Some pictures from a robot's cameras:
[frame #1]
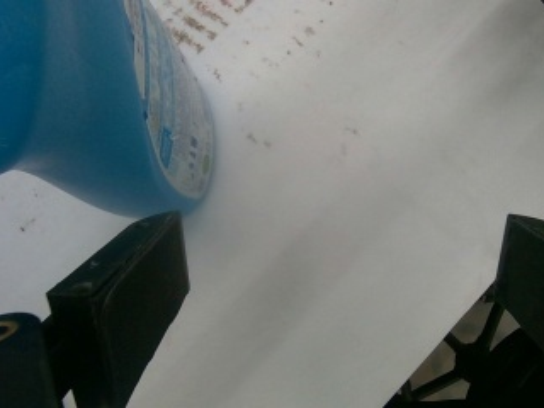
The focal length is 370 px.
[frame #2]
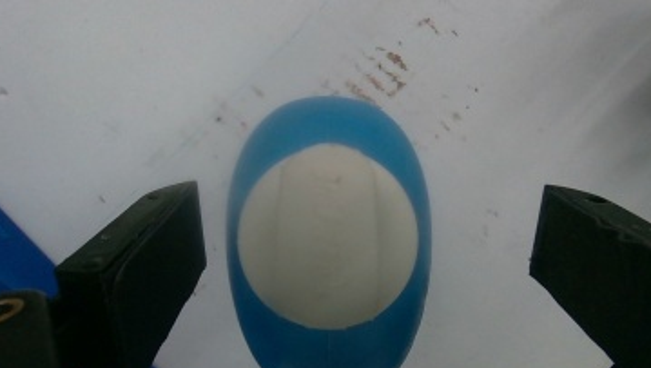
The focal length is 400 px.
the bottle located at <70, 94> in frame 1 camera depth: 8.7 cm
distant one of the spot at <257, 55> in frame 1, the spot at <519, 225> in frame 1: The spot at <257, 55> in frame 1
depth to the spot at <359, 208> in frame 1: 21.8 cm
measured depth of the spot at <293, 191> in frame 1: 22.1 cm
